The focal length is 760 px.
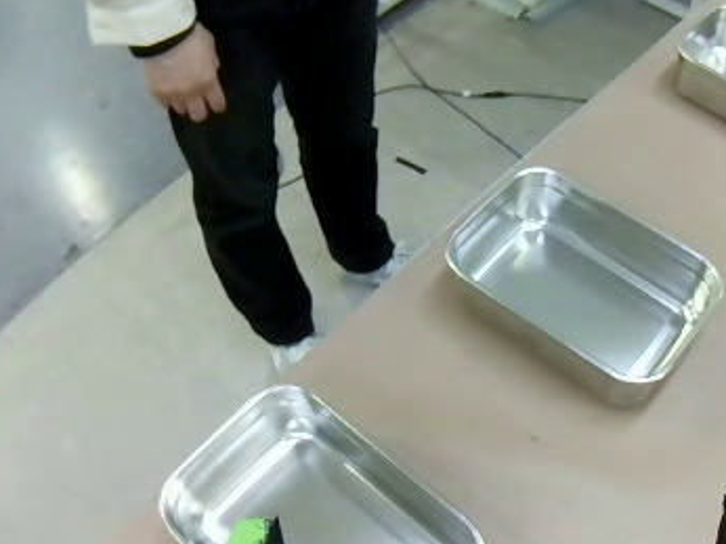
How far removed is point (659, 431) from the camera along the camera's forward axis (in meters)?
0.496

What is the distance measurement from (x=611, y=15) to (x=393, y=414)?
2.057 m

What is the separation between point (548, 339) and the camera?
0.499 meters

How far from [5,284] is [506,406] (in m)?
1.697

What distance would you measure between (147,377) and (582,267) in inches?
50.29

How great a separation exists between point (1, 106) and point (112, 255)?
0.884 meters

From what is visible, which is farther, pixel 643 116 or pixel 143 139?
pixel 143 139

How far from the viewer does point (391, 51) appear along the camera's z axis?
2.194 meters

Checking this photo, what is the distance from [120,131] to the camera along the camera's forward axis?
214.0 cm

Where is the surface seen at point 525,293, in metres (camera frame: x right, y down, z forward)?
(0.123, 0.015, 0.568)

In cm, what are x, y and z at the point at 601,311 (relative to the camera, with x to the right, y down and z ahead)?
(17.8, 2.9, 55.1)

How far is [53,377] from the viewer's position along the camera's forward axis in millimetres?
1675

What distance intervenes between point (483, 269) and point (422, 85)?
5.267ft

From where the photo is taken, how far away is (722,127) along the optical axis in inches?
26.27

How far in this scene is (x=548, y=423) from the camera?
510mm

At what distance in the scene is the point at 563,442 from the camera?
1.642ft

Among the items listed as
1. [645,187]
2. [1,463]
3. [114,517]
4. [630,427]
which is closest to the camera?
[630,427]

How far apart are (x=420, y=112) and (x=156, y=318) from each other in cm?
87.8

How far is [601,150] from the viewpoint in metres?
0.661

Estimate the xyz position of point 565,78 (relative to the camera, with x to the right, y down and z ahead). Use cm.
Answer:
(55.9, -55.1, 204.7)

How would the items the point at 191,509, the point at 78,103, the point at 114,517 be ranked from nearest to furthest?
the point at 191,509, the point at 114,517, the point at 78,103

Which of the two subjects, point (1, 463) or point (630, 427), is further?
point (1, 463)

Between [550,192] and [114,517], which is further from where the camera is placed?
[114,517]
